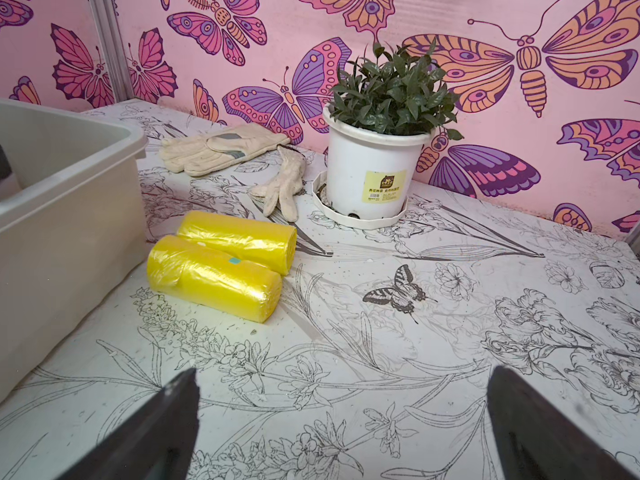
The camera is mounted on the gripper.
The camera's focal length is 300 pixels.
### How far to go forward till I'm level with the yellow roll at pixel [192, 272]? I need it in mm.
183 millimetres

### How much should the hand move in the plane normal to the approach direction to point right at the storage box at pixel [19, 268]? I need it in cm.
Left: 21.9 centimetres, down: 3.1 centimetres

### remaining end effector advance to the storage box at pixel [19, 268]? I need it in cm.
10.1 centimetres

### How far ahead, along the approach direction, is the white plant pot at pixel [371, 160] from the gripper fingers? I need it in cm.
33.9 centimetres

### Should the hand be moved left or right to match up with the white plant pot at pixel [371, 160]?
Right

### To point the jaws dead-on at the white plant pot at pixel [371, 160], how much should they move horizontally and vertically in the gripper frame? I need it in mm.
Right: 33 millimetres, down: 32 millimetres

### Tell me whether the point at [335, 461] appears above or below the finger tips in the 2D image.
Below

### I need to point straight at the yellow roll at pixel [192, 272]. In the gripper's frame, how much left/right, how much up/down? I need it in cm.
Left: 15.4 centimetres, down: 9.3 centimetres

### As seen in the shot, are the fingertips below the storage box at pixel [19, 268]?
Yes

